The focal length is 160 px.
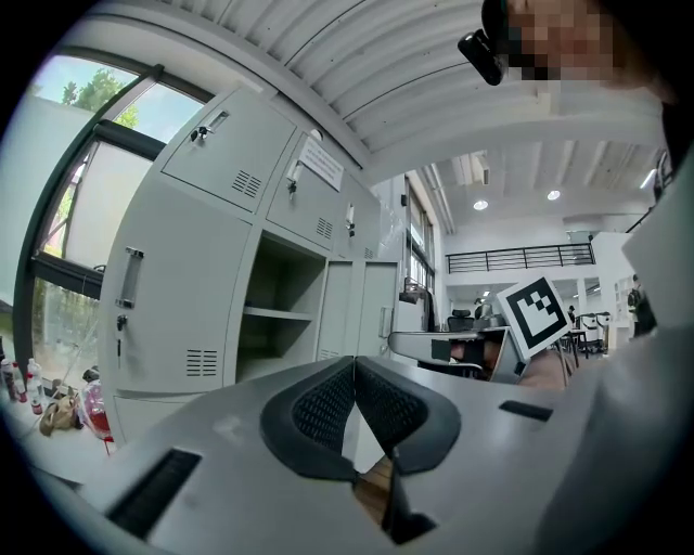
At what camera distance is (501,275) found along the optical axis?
167.21 inches

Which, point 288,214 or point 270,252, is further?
point 270,252

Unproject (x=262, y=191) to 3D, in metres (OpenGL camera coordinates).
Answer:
(-0.240, 0.239, -0.396)

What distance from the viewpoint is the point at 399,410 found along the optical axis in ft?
0.213

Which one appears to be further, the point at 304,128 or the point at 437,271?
the point at 437,271

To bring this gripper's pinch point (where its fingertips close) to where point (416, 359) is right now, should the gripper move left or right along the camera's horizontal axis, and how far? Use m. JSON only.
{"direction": "right", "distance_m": 0.065}

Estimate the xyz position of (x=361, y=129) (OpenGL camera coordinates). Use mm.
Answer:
(124, 1486, -1319)

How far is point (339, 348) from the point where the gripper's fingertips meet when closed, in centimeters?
42.3

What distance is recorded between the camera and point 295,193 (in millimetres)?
480

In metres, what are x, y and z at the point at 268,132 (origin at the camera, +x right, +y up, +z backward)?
(-0.258, 0.461, -0.391)

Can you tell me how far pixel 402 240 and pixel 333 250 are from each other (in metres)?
0.850

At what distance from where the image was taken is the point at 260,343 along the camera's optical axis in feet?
2.350

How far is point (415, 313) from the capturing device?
3.345ft

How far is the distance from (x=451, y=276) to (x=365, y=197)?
18.904 feet

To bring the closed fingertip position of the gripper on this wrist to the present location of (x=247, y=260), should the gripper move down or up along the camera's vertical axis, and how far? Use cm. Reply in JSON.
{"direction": "up", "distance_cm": 9.3}

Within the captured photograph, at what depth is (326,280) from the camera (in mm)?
573

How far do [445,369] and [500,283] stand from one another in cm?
633.5

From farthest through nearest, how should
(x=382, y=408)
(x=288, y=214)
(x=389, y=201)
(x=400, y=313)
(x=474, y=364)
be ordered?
(x=389, y=201)
(x=400, y=313)
(x=288, y=214)
(x=474, y=364)
(x=382, y=408)

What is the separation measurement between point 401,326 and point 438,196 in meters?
5.233

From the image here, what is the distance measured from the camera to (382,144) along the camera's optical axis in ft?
4.742

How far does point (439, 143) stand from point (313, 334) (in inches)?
67.82

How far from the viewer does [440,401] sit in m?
0.053

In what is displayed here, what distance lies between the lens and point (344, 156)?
140.1cm

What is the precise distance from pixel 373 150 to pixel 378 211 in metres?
1.202

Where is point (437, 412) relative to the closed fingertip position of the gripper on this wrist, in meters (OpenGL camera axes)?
(0.025, 0.002, 0.063)

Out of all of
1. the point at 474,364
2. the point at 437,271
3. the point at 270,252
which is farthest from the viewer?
the point at 437,271

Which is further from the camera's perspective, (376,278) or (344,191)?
(344,191)
